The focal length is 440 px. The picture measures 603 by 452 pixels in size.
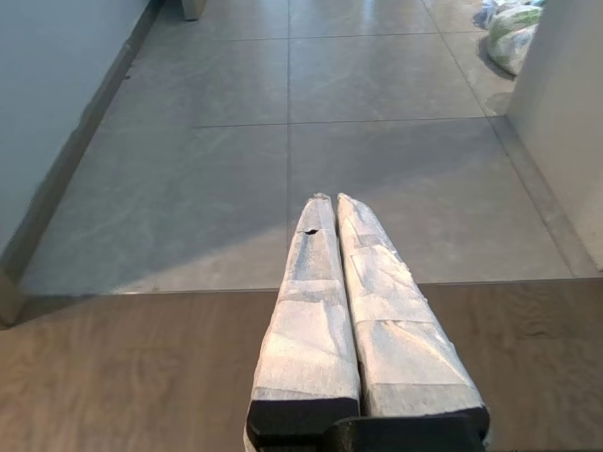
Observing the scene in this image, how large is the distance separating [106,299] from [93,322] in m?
0.06

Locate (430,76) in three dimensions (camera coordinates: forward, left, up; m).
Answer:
(1.541, -0.450, 0.523)

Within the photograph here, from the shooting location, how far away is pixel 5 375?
31.81 inches

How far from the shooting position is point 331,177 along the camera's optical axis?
3.862ft

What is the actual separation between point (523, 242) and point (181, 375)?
80.1 centimetres

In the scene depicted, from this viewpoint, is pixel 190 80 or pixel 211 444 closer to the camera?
pixel 211 444

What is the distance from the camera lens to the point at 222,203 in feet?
3.66

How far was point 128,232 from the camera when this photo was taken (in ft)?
3.44

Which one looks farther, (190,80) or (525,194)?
(190,80)

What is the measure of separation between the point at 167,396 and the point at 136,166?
27.30 inches

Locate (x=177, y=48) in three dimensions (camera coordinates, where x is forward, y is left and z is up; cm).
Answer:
(174.6, 49.9, 71.5)

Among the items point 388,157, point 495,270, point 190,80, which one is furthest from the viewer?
point 190,80

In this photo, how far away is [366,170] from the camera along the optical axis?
1.20 m

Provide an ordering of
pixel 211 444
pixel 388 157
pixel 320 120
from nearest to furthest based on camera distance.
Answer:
pixel 211 444
pixel 388 157
pixel 320 120

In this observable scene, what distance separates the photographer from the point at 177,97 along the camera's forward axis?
147.7cm

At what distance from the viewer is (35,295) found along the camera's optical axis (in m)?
0.93

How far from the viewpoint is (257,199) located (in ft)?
3.68

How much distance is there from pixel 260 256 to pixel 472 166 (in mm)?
642

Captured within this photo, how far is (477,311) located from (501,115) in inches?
29.74

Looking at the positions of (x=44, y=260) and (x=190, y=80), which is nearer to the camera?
(x=44, y=260)

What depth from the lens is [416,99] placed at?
1445 mm

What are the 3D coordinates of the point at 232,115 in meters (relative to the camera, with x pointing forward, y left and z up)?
(1.393, 0.223, 0.351)

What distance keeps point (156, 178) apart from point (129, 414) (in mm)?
638
